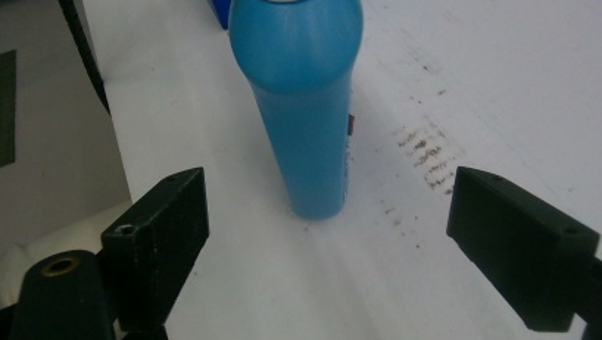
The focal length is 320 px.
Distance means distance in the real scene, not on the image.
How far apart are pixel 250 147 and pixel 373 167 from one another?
0.350ft

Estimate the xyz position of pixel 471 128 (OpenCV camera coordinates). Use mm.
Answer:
(145, -35, 272)

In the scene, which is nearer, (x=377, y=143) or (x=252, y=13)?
(x=252, y=13)

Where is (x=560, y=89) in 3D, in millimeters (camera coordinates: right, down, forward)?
(229, -72, 282)

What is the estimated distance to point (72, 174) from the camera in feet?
3.557

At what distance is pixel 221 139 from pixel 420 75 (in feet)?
0.638

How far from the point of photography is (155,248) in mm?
69

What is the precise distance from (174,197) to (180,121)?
0.802ft

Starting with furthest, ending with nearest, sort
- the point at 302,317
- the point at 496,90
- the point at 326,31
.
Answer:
the point at 496,90 → the point at 302,317 → the point at 326,31

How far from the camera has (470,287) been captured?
0.718 feet

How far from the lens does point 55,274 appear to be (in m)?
0.060

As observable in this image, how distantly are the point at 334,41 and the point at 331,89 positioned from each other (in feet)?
0.056

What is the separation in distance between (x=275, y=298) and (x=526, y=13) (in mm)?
364

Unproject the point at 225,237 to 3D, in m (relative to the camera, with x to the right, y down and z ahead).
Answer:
(-0.059, 0.053, 0.249)

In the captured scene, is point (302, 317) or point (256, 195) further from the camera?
point (256, 195)

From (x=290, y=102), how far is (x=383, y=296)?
0.163 metres

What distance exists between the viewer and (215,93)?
1.026ft

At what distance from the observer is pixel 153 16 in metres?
0.373

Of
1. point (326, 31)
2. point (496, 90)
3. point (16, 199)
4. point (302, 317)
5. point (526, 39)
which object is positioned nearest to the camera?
point (326, 31)

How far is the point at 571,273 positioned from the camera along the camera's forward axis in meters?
0.066

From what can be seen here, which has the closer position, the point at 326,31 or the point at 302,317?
the point at 326,31

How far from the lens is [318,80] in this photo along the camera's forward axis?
0.112m

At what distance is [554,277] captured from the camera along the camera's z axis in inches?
2.64
